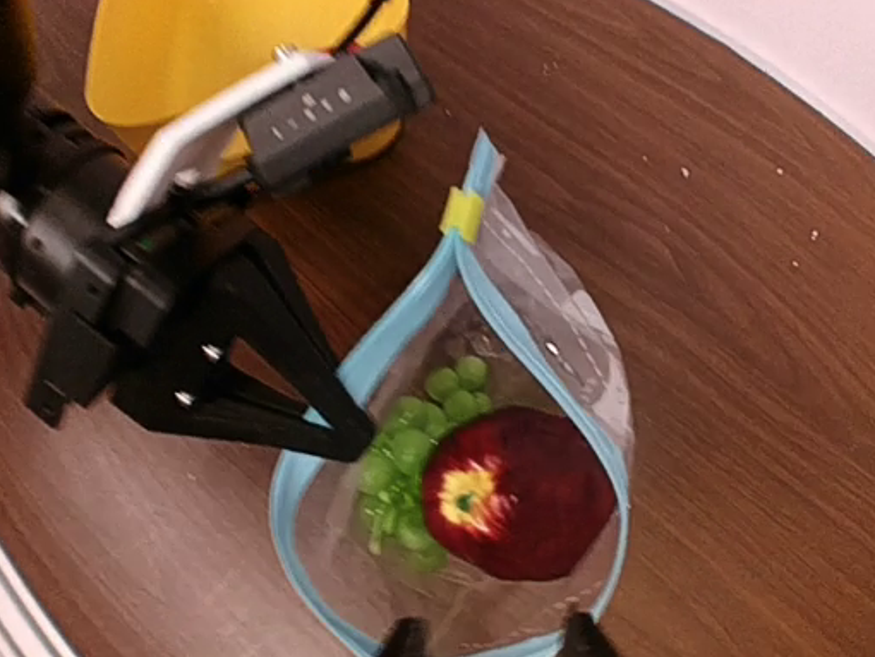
Question: Robot, how far forward along the gripper's pointing direction is the food at column 517, row 484 from your fingertips? [cm] Use a full sentence.
Answer: In the pointing direction, the distance still to close between the jaws and the food at column 517, row 484 is 8.5 centimetres.

Question: Which side of the fingers is the food at column 517, row 484 on, and how far over? [cm] Use a full sentence.
Answer: Seen from the wrist camera, the food at column 517, row 484 is offset from the fingertips by 0.8 centimetres to the right.

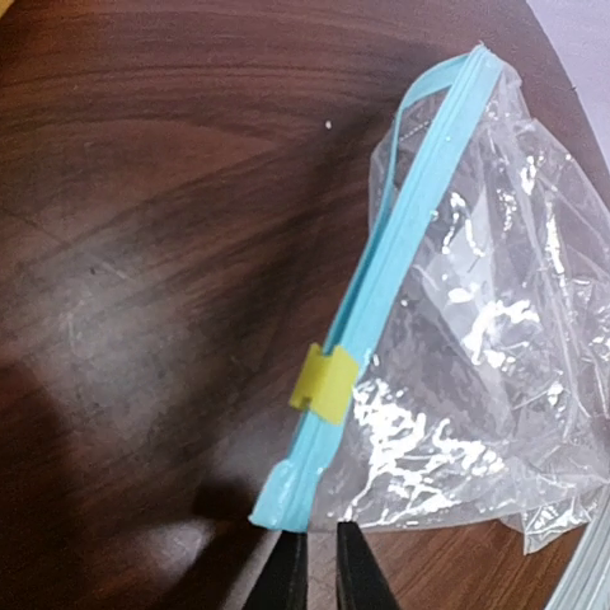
Question: Robot, how far forward along the gripper's pointing direction is the zip-top bag at column 473, row 390 from your fingertips? [cm] Use a full sentence.
Answer: In the pointing direction, the distance still to close between the jaws and the zip-top bag at column 473, row 390 is 6.1 centimetres.

Question: Which side of the fingers is the light blue zipper at column 469, row 76 on, and how far over? [cm] Use a full sentence.
Answer: Seen from the wrist camera, the light blue zipper at column 469, row 76 is offset from the fingertips by 4.8 centimetres to the right.

